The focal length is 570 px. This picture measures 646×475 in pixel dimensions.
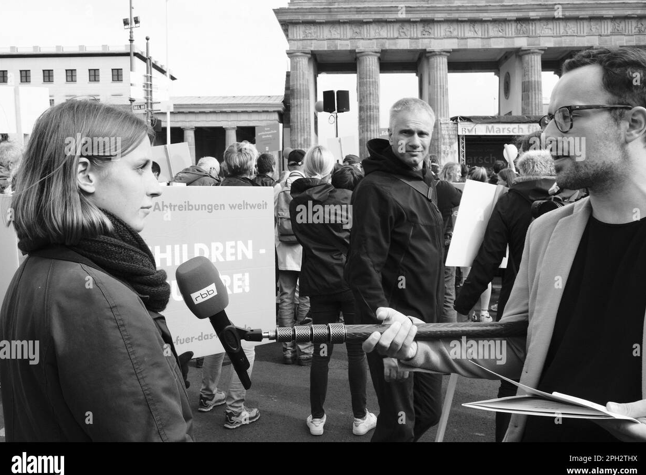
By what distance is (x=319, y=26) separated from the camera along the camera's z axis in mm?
39110

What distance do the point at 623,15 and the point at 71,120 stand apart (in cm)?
4479

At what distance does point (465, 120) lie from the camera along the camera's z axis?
1066 inches

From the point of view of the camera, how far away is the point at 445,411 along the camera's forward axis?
11.6ft

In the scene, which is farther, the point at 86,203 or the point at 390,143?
the point at 390,143

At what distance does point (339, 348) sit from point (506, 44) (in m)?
37.6

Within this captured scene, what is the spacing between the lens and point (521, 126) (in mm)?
27526

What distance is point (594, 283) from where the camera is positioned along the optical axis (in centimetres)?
170

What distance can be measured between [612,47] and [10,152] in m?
6.38

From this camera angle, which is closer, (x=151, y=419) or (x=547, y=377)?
(x=151, y=419)

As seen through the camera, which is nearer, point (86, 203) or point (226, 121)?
point (86, 203)

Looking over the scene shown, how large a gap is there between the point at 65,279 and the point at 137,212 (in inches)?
13.4

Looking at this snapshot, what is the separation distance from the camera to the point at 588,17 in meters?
38.8

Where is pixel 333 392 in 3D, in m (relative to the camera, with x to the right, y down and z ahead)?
(0.11, 1.52, 5.59)

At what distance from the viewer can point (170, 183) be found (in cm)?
719

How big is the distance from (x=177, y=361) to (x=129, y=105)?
3.29ft

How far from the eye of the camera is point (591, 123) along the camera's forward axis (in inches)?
68.4

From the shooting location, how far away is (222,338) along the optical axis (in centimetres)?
149

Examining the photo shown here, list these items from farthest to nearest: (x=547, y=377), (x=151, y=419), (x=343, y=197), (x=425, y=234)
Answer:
(x=343, y=197), (x=425, y=234), (x=547, y=377), (x=151, y=419)

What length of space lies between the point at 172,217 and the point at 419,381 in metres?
1.83

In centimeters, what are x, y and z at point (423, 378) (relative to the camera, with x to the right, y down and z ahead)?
(59, 83, 335)

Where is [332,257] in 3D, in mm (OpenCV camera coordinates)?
(91, 187, 5265)

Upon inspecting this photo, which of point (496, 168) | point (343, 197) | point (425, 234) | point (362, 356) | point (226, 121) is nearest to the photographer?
point (425, 234)
